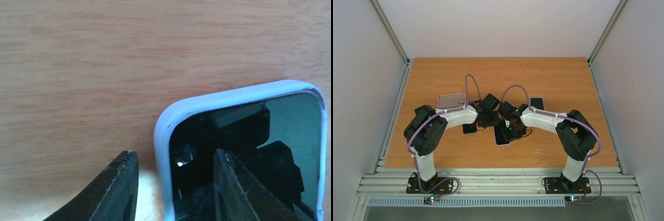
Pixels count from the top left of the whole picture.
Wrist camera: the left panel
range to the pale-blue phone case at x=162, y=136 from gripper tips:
15 mm
